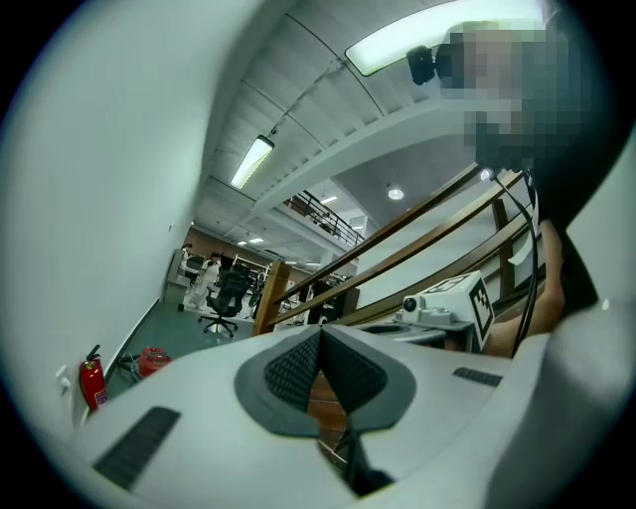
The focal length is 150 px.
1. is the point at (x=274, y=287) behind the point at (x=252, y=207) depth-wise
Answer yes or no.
no
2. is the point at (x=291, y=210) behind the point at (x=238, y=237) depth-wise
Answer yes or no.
no
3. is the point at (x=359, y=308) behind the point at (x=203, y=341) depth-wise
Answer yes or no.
yes
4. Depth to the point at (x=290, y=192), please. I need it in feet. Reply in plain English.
I'd estimate 7.3 feet.
